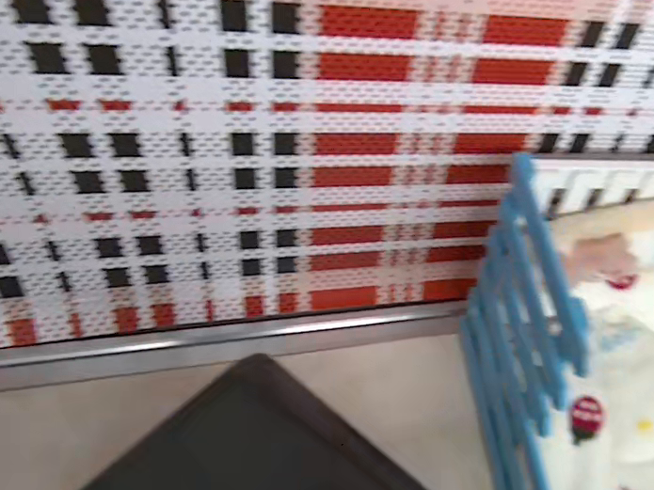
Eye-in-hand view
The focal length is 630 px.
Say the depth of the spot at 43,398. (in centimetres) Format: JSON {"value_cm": 55.6}
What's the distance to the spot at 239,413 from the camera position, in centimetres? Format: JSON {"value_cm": 34.2}
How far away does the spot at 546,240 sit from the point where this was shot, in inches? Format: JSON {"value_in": 15.8}
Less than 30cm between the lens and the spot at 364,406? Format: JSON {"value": false}
